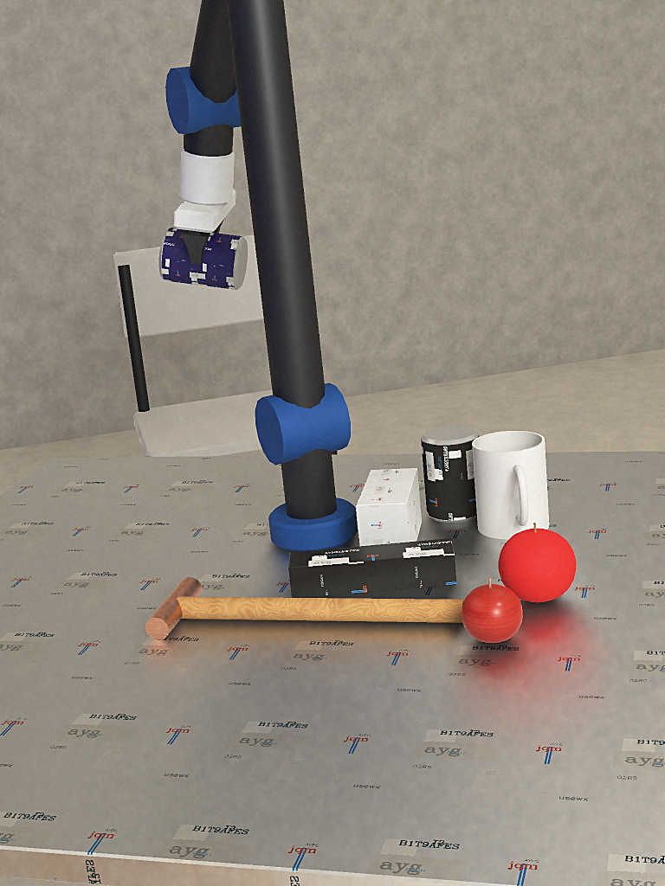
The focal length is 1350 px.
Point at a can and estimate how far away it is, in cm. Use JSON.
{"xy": [214, 266], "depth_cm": 183.8}
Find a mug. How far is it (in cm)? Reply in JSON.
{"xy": [510, 483], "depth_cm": 162.5}
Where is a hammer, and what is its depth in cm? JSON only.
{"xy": [294, 609], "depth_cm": 146.3}
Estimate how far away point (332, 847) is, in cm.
105.9
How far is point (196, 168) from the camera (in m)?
1.78
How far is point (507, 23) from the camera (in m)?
4.82
